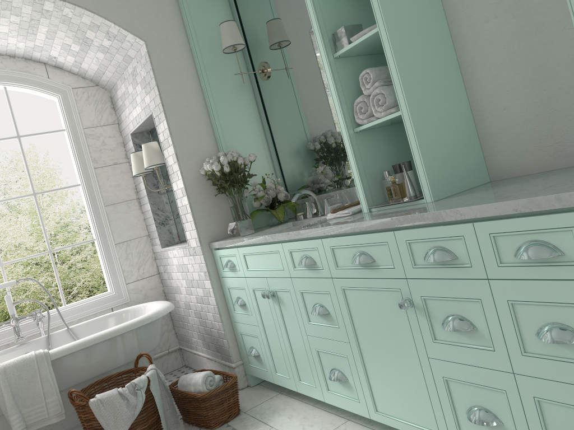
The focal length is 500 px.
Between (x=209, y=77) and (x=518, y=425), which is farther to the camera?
(x=209, y=77)

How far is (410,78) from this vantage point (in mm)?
2306

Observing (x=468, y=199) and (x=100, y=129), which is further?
(x=100, y=129)

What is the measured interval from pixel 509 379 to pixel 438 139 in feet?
3.55

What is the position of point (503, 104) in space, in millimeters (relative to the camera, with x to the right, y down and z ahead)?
(1028, -426, 2357)

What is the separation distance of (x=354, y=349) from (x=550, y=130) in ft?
4.60

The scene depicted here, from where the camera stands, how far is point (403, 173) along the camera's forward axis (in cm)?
255

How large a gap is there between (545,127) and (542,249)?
2.88ft

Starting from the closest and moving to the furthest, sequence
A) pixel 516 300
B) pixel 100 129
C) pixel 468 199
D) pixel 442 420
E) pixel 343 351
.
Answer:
pixel 516 300 → pixel 468 199 → pixel 442 420 → pixel 343 351 → pixel 100 129

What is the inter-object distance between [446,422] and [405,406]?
0.24 metres

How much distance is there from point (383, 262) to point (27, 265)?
8.23m

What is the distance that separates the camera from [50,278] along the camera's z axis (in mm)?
8866

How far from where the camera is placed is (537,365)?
66.7 inches

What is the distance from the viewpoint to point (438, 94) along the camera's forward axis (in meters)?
2.39

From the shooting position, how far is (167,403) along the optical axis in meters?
3.28

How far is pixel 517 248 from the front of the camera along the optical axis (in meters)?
1.66

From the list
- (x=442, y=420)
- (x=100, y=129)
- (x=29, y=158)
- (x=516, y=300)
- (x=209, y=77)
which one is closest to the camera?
(x=516, y=300)

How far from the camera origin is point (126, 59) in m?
4.09

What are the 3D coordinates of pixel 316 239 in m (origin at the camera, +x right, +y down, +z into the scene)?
(0.16, 0.24, 2.61)

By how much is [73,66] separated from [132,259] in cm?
184

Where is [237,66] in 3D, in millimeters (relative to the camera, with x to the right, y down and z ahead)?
(-408, -1052, 4085)

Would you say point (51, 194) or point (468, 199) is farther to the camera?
point (51, 194)

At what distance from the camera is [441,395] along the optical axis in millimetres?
2106
